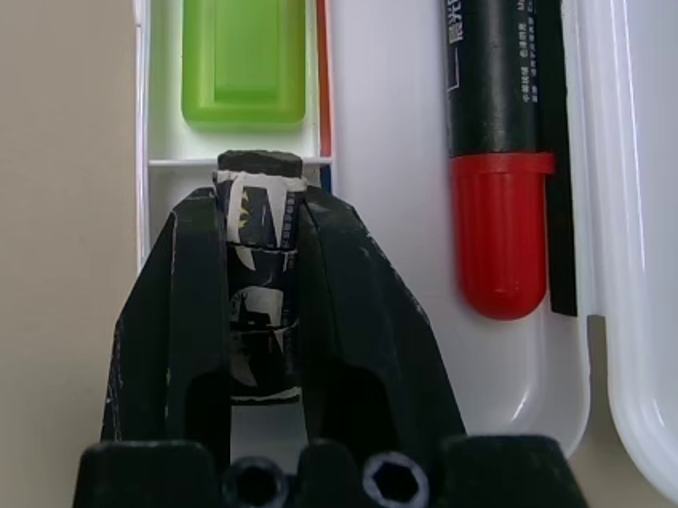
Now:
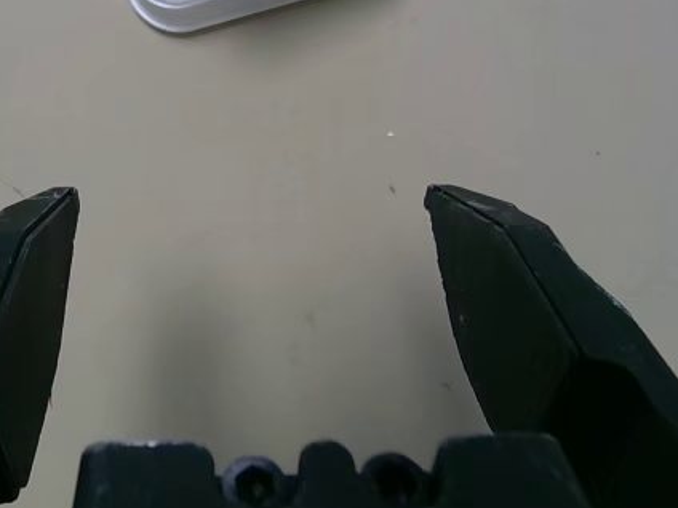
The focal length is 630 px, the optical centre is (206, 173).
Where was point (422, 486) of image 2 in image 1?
on the gripper
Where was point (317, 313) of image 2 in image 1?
out of view
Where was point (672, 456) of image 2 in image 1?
on the gripper
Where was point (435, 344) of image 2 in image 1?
out of view
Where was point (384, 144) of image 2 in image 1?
out of view
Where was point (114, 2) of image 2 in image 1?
hidden
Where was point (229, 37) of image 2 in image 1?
out of view
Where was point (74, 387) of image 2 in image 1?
out of view
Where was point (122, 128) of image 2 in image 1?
out of view
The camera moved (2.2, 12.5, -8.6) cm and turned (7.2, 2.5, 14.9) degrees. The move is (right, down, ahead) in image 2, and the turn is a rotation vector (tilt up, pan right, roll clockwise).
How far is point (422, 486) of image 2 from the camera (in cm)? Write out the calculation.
In image 1: it moves with the camera, so can't triangulate
Depth by eye ≈ 6.1 cm
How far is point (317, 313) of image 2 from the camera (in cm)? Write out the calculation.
In image 1: out of view, so can't triangulate
Depth by eye ≈ 18.5 cm
